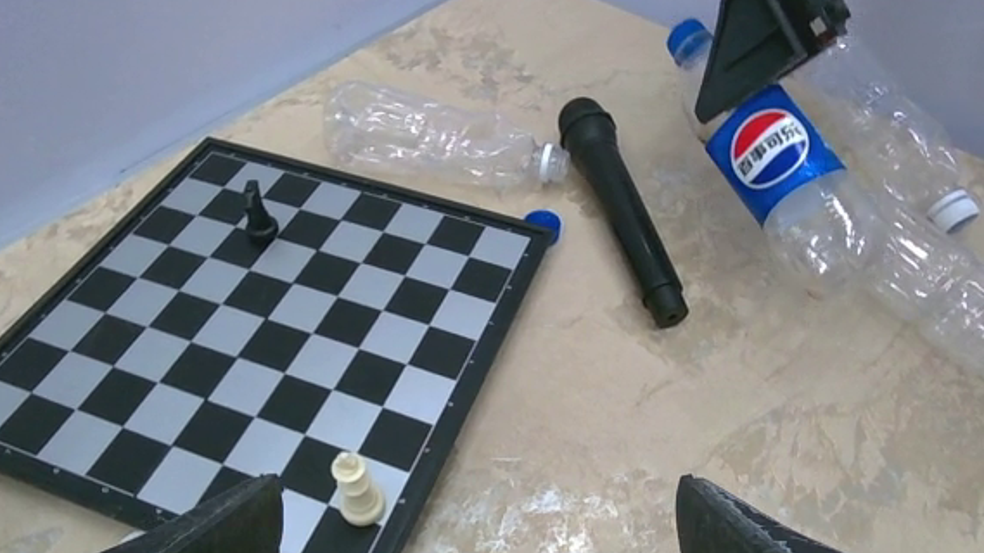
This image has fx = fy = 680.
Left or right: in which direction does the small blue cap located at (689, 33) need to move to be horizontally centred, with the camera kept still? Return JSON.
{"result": "left"}
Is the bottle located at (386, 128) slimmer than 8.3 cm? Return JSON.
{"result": true}
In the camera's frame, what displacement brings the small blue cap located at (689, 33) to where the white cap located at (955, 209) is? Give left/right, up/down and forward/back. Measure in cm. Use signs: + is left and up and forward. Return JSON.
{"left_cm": -22.9, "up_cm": -11.8, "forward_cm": 4.7}
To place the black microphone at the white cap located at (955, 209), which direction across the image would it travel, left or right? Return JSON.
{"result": "right"}
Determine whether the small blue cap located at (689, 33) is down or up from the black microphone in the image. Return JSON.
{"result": "up"}
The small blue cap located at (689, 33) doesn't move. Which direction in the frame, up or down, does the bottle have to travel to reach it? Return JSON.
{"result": "up"}
